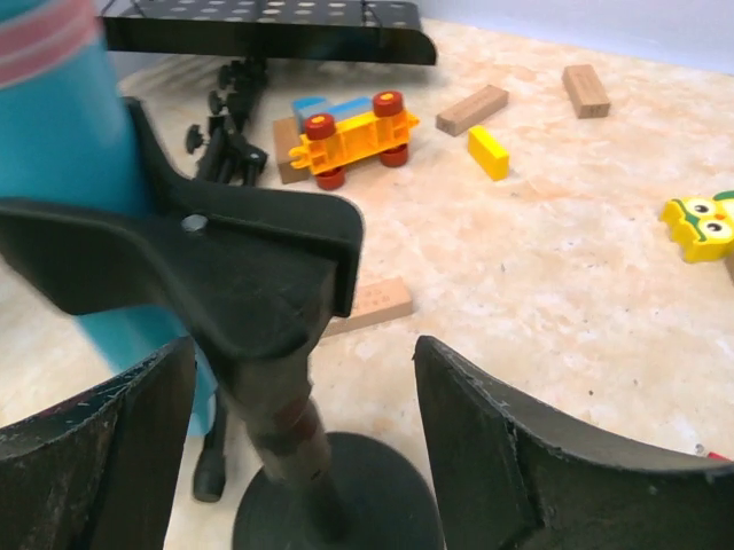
Query: Sweeping the gripper from the image's left edge toward its right edge, which object does it meet first, the colourful toy vehicle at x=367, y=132 or the yellow block at x=485, y=149?
Result: the colourful toy vehicle
Query: If this photo were rotated a quarter turn anticlockwise, which part would the yellow block at x=485, y=149 end up in, bottom or top?
Result: top
